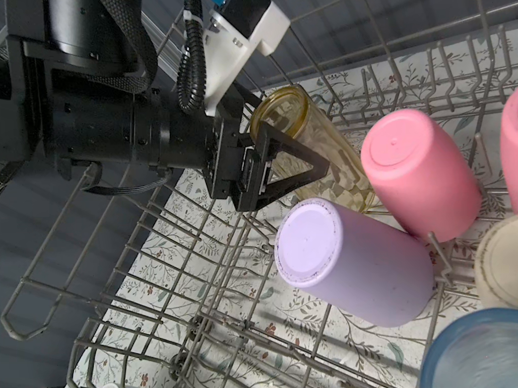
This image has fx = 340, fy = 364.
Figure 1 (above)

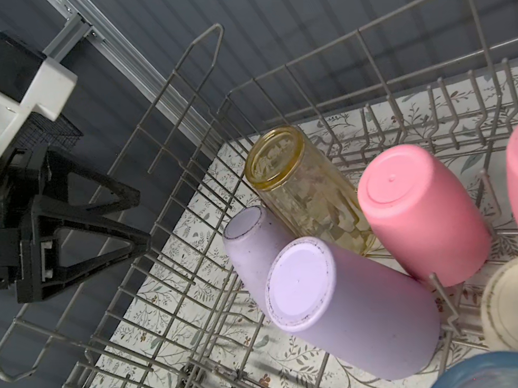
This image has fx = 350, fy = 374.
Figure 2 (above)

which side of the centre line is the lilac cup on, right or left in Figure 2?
right
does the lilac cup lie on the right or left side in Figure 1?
right
